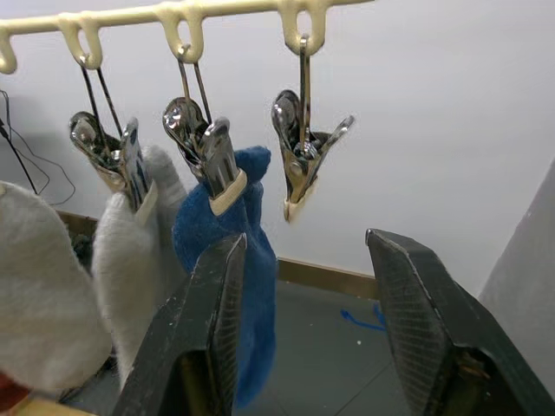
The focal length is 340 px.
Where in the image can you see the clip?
[303, 165]

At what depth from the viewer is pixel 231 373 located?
75 mm

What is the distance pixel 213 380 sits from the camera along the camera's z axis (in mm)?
63

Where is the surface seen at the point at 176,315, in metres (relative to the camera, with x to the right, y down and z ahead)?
(-0.020, 0.022, 0.067)

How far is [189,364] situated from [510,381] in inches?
2.15

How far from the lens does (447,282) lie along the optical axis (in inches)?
2.79

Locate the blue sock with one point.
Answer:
[227,230]

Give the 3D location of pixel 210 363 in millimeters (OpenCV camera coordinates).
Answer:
(-12, 29, 62)

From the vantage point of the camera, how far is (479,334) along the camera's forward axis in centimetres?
6.1

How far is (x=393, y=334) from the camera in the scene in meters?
0.086

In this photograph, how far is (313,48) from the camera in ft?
0.497

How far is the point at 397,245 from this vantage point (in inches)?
3.36

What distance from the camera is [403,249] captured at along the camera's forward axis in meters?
0.082
